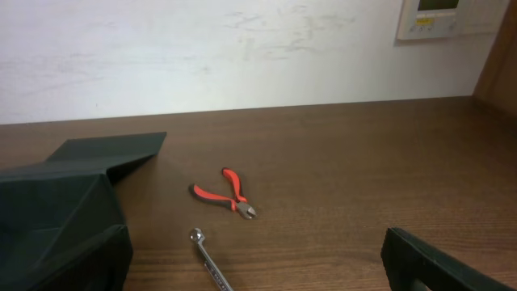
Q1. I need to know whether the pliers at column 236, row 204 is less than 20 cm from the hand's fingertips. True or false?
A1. False

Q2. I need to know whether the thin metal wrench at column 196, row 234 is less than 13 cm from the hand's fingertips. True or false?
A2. False

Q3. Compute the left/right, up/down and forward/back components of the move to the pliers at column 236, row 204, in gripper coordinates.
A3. Left 2.7 cm; down 14.1 cm; forward 20.5 cm

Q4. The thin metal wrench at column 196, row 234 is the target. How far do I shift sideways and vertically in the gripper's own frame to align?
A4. Left 7.1 cm; down 15.2 cm

